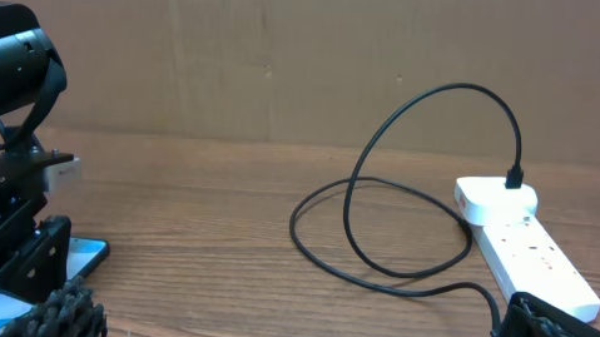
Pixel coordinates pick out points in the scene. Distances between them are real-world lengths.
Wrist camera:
The Euclidean distance from pixel (x=460, y=142) to pixel (x=452, y=93) measures 77 millimetres.
The scene depth at pixel (x=460, y=142) is 601 millimetres.
Seen from the camera, pixel (x=333, y=239) lies at a depth of 422 millimetres.
From the lens, pixel (x=373, y=128) is about 615 millimetres away.
From the camera, pixel (x=452, y=93) is more distant than pixel (x=306, y=276) by 198 millimetres.
In the real scene, pixel (x=50, y=36) and pixel (x=333, y=239) are separated by 572 millimetres, point to point.
